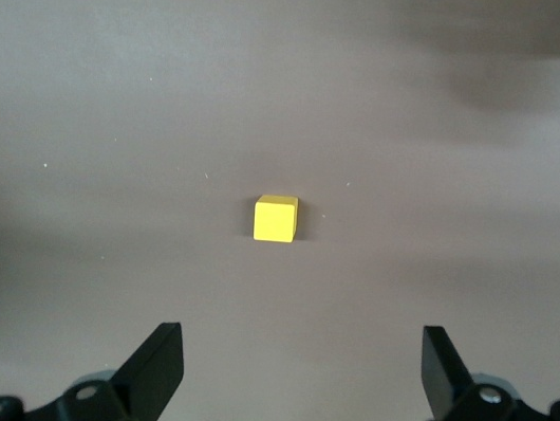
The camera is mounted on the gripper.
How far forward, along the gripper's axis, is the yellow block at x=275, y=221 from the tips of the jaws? Close to 35.2 centimetres.
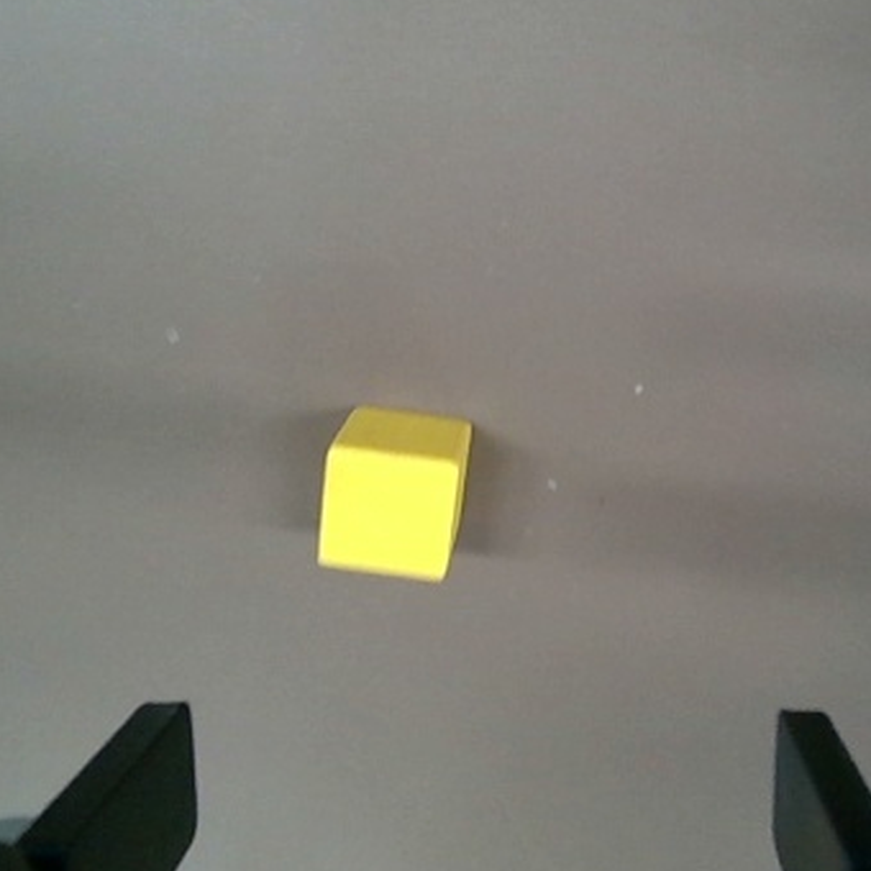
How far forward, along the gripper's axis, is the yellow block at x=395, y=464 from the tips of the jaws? Close to 20.8 centimetres.
